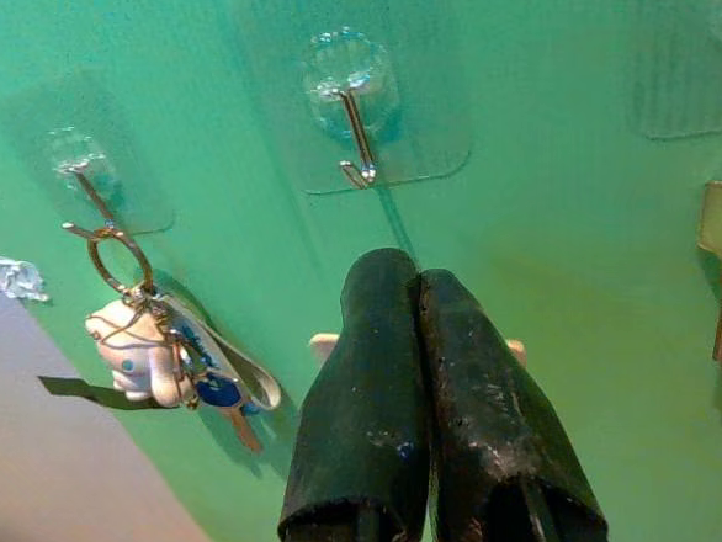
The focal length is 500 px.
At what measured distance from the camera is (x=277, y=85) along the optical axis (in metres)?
0.132

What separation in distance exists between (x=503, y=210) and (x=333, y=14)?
65 millimetres

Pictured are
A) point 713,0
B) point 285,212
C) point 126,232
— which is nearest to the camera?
point 713,0

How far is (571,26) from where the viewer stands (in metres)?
0.103

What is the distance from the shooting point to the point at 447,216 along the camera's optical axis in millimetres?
139

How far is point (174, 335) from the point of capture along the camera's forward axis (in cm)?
18.8

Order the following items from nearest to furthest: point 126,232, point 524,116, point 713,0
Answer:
point 713,0
point 524,116
point 126,232

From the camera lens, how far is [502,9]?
10.5 centimetres

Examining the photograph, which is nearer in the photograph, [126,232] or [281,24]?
[281,24]

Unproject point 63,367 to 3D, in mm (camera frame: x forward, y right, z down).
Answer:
(266, -157, 51)

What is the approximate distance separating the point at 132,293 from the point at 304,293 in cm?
6.7

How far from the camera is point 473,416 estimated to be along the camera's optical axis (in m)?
0.061

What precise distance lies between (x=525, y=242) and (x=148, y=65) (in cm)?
11.7

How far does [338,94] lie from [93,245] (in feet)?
0.370

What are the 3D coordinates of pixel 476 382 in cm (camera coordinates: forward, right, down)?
(6.5, 1.5, 1.5)

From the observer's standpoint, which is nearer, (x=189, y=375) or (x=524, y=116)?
(x=524, y=116)

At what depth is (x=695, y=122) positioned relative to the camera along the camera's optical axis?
0.107 m

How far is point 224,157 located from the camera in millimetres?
150

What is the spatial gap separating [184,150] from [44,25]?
1.98 inches

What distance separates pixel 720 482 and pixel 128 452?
29.4 cm

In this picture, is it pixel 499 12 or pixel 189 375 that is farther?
pixel 189 375

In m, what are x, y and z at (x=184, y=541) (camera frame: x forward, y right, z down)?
(0.355, -0.125, 0.191)

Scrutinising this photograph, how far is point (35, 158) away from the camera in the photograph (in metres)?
0.176
